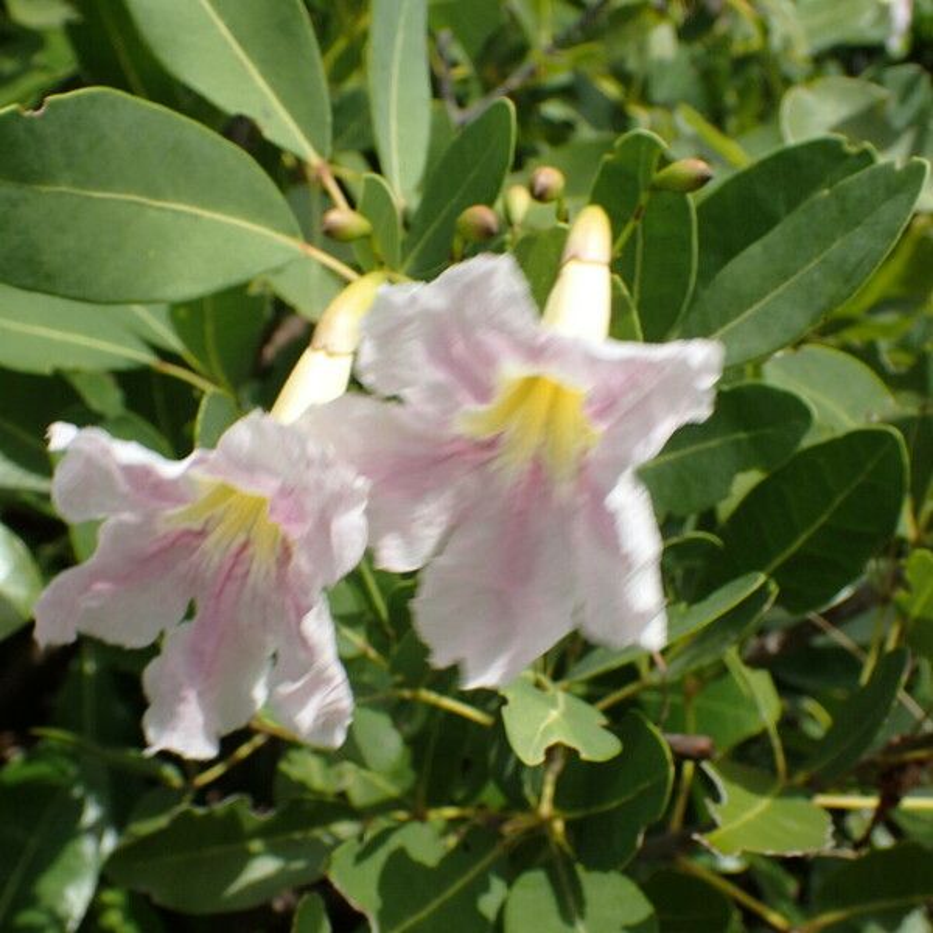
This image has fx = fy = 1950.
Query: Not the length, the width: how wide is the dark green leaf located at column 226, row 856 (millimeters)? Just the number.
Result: 19
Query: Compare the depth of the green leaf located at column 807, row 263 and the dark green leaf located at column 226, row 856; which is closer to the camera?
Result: green leaf
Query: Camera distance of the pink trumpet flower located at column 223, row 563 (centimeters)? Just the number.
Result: 28.6
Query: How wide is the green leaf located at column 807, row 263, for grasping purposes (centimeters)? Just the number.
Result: 1.5
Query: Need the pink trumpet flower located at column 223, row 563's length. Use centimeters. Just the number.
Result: 7.0
